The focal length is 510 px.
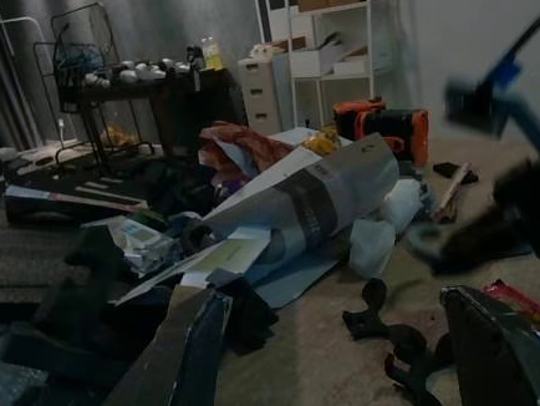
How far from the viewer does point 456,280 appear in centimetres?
43.0

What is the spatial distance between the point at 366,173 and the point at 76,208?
0.295 meters

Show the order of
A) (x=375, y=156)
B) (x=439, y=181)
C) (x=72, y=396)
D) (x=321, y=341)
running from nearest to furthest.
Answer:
(x=72, y=396) < (x=321, y=341) < (x=375, y=156) < (x=439, y=181)

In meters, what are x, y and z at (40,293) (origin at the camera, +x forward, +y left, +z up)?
(0.381, 0.169, -0.067)

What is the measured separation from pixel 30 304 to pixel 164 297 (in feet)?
0.322

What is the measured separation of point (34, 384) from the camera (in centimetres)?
31.5

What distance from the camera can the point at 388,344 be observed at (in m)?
0.364

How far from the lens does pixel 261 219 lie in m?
0.505

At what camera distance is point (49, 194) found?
528mm

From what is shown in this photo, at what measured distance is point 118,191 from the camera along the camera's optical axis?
0.620 m

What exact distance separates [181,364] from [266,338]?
0.336 m

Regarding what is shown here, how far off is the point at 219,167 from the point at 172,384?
0.606 m

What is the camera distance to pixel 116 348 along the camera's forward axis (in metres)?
0.343

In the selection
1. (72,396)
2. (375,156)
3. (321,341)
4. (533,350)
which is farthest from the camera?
(375,156)

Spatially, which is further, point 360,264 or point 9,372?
point 360,264

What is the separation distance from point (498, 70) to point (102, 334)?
11.78 inches

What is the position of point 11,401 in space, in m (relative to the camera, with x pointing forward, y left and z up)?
(0.304, 0.154, -0.118)

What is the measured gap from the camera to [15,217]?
0.521m

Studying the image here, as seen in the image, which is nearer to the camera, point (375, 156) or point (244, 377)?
point (244, 377)

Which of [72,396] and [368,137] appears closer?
[72,396]

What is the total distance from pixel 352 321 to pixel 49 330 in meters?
0.216

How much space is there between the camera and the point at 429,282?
17.26 inches

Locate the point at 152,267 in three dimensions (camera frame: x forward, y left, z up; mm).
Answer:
(451, 103, -56)
